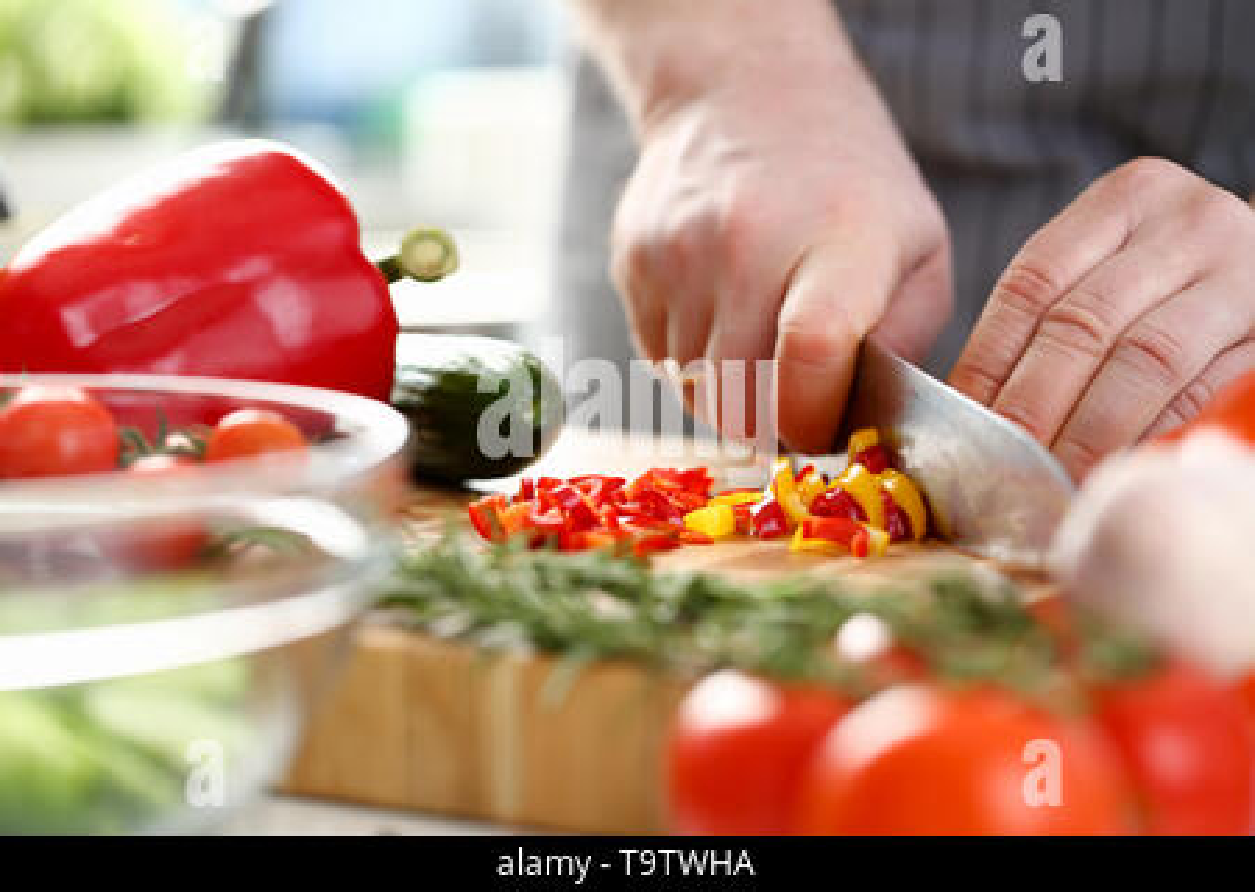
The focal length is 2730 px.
Operator: What's the depth of the red tomato located at (960, 770) in this frame? A rough figure will do.
Robot: Around 0.54 m
Operator: farther from camera: the green cucumber located at (475, 405) than the wooden cutting board located at (525, 698)?
Robot: Yes
Operator: Work out whether the spot at pixel (193, 765) or the spot at pixel (826, 531) is the more distant one.
Robot: The spot at pixel (826, 531)
Operator: Does the gap between the lens and the spot at pixel (1030, 338) exceed 2 m?
Robot: No
Operator: Tell me the distance between the camera and the spot at pixel (1111, 352). A rough figure will do.
Robot: Around 0.93 m
Operator: Estimate the true distance between the red tomato located at (960, 770) and the wooden cutting board located at (525, 698). A rough figure will do.
Robot: Around 0.15 m
